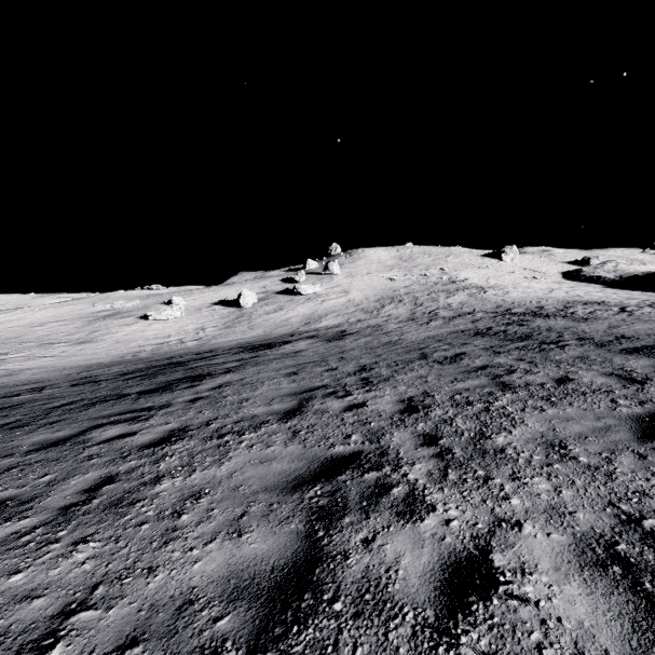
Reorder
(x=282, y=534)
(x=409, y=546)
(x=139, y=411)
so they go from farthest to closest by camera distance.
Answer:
1. (x=139, y=411)
2. (x=282, y=534)
3. (x=409, y=546)

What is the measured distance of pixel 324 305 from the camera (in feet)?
126

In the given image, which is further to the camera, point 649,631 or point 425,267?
point 425,267

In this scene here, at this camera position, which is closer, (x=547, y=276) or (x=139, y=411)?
(x=139, y=411)

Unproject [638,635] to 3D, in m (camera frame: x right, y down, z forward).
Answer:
(1.63, 1.62, 1.81)

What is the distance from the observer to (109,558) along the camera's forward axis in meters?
2.78

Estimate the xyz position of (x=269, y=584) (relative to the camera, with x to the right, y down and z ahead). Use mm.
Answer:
(-404, 1778, 2359)

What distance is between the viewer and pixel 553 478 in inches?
132

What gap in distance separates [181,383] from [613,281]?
59533 mm

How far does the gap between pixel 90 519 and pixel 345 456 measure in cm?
274

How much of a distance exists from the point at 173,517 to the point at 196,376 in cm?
919

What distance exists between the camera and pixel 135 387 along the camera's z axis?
10.8m

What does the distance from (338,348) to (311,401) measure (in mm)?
8842

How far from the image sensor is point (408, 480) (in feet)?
11.7

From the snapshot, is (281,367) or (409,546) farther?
(281,367)

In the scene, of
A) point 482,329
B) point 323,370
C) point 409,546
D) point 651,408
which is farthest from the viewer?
point 482,329

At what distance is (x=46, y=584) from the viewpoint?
8.37ft

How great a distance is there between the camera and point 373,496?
3.31 m

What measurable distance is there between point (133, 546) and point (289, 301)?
39597 millimetres

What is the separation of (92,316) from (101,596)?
46193mm

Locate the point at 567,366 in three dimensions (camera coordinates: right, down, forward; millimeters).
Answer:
(5389, 881, 7806)

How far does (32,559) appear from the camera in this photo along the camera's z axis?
2847 mm

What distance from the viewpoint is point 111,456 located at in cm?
500
